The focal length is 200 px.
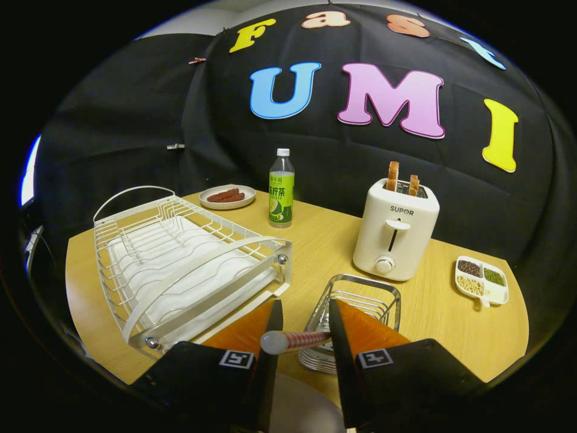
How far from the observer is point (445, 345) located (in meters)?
0.141

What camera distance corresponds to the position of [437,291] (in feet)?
0.816

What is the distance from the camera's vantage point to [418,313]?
0.215 m

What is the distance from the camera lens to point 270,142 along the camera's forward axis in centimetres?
69.3

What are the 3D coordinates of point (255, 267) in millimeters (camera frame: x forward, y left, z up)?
(229, 41, -71)

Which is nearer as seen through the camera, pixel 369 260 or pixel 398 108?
pixel 369 260

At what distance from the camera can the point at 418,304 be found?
231mm

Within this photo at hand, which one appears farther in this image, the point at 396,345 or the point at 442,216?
the point at 442,216

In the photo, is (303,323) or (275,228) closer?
(303,323)

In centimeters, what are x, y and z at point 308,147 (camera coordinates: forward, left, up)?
(63.1, -6.1, 27.2)

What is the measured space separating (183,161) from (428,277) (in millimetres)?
1115

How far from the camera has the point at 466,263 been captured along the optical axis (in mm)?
292

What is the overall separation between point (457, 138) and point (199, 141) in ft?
3.542

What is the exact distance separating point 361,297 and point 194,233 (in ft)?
1.235

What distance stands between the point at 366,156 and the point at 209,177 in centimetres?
72.4

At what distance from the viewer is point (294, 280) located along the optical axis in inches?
12.06

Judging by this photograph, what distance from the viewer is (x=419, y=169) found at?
1.595 feet
